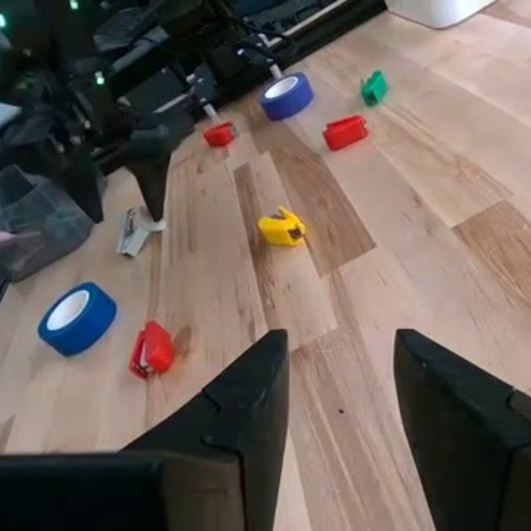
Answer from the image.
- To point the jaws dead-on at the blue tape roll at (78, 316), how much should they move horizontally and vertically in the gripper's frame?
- 0.193 meters left; 0.119 meters down
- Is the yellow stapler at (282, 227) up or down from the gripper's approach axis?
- down
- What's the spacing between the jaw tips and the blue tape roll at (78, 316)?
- 0.338 meters
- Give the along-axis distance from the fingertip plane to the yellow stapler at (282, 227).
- 0.248 meters
